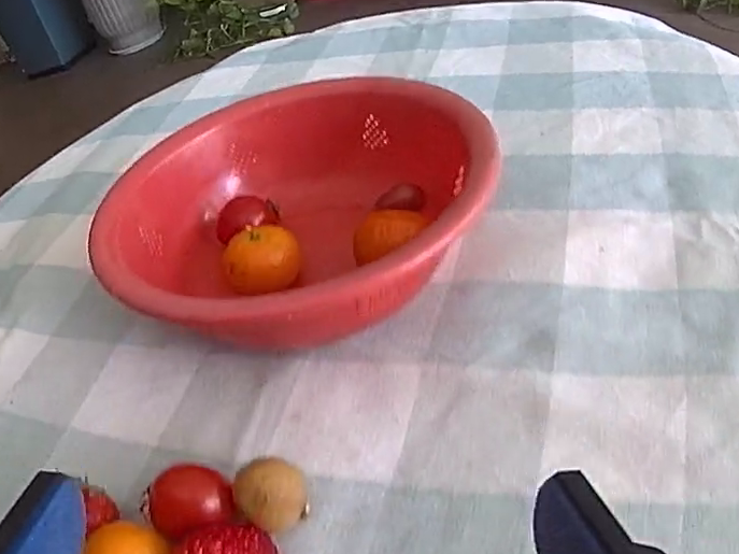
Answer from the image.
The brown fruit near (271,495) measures 2.5 centimeters across.
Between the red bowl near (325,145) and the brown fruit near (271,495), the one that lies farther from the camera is the red bowl.
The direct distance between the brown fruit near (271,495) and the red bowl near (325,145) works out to 21.9 centimeters.
